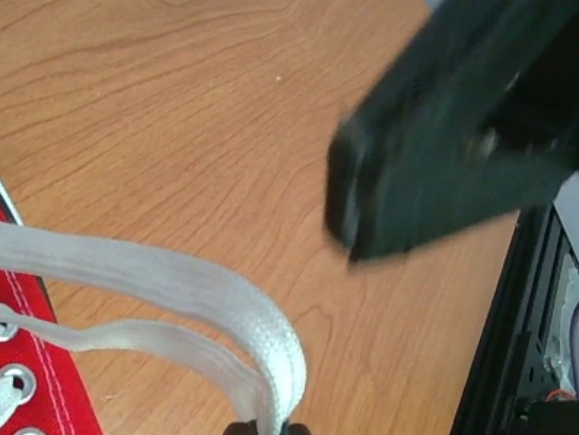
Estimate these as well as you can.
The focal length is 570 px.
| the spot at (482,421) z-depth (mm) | 411 |
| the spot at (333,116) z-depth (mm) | 371 |
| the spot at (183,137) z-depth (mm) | 267 |
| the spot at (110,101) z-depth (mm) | 240 |
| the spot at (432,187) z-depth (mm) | 63 |
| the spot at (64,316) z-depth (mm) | 198 |
